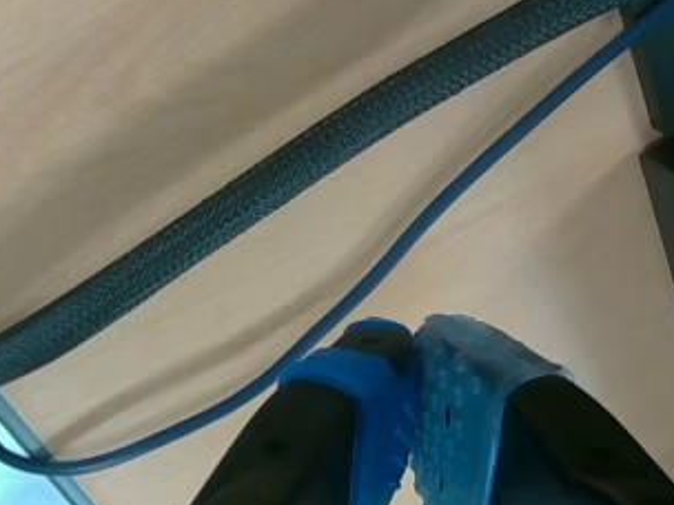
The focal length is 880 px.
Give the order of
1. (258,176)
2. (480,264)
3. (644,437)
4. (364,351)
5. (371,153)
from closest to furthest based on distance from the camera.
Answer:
(364,351), (258,176), (371,153), (480,264), (644,437)

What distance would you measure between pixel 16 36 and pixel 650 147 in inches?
7.91

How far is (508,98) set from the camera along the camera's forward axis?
0.28 meters

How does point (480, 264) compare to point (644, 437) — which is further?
point (644, 437)

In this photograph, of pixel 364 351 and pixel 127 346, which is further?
pixel 127 346

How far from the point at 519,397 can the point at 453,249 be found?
19.9 cm

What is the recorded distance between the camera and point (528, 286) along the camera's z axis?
0.31 m

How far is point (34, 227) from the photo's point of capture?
0.26 meters

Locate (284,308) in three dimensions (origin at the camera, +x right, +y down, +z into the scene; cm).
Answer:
(-1.7, 1.9, 29.1)

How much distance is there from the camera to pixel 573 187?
298 millimetres

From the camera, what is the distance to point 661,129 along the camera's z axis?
0.29m

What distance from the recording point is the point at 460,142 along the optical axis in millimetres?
282

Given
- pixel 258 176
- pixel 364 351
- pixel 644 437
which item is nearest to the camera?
pixel 364 351

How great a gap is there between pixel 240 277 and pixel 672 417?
190 millimetres

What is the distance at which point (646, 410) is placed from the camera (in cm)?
34.6

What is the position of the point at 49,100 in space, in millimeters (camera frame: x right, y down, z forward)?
(-82, -43, 251)

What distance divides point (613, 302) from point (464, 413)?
0.23m

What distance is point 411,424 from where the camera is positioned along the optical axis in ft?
0.41

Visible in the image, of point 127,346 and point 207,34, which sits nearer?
point 207,34

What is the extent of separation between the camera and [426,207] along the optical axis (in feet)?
0.94

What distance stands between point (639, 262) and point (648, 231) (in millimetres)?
12

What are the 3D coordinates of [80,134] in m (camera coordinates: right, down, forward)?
(-0.074, -0.034, 0.256)

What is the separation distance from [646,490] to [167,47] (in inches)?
8.08
